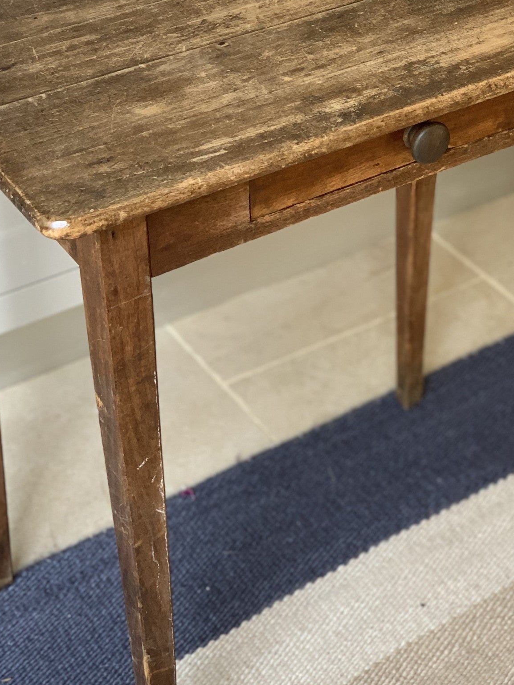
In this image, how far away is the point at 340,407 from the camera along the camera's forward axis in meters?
1.87

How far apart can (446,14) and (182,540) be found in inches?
32.0

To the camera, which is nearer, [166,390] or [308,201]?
[308,201]

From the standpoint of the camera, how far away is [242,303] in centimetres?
205

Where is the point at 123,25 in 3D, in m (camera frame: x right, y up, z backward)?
(-0.12, 0.29, -1.18)

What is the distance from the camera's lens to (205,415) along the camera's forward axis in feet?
6.14

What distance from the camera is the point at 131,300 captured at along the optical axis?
1045 mm

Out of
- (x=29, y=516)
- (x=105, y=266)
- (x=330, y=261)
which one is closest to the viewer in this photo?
(x=105, y=266)

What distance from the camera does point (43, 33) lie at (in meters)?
1.17

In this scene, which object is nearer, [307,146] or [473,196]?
[307,146]

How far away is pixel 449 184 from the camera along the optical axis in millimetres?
2146

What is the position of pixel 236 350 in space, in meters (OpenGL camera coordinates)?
(-0.03, -0.01, -1.97)

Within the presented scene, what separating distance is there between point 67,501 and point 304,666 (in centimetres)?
42

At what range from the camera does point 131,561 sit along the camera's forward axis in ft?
3.91

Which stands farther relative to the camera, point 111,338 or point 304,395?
point 304,395

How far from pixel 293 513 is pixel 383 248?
0.59m

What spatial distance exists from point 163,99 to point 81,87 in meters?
0.08

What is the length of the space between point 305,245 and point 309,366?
23cm

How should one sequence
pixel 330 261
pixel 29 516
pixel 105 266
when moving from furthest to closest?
pixel 330 261 → pixel 29 516 → pixel 105 266

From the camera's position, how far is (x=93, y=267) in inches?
40.3

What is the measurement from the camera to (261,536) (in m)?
1.69

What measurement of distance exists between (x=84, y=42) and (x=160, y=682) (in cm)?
61

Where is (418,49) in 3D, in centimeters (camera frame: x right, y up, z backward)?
(14, 25, -111)
